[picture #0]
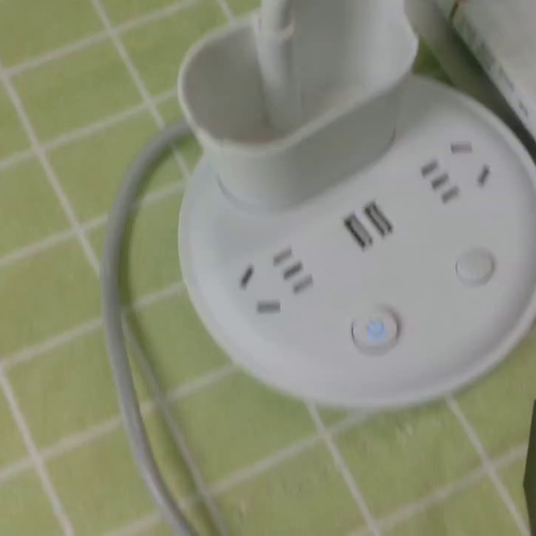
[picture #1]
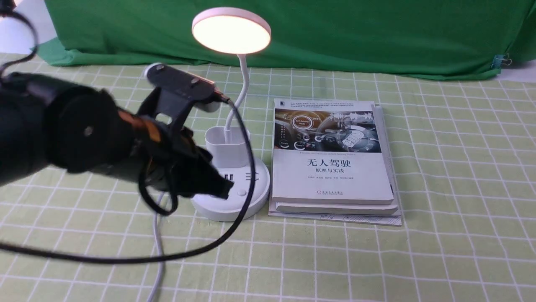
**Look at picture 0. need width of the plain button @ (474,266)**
0.013 m

